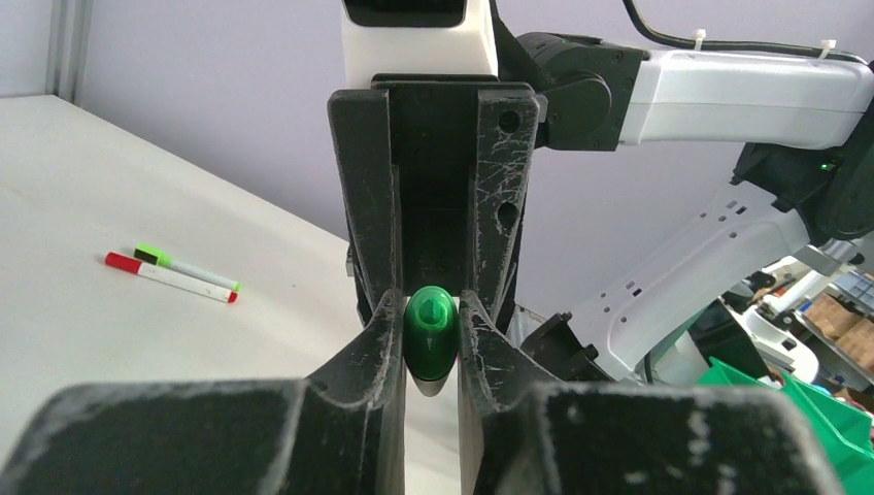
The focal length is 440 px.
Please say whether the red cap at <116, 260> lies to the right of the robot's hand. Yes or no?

No.

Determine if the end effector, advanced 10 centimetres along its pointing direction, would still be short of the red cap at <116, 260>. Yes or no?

Yes.

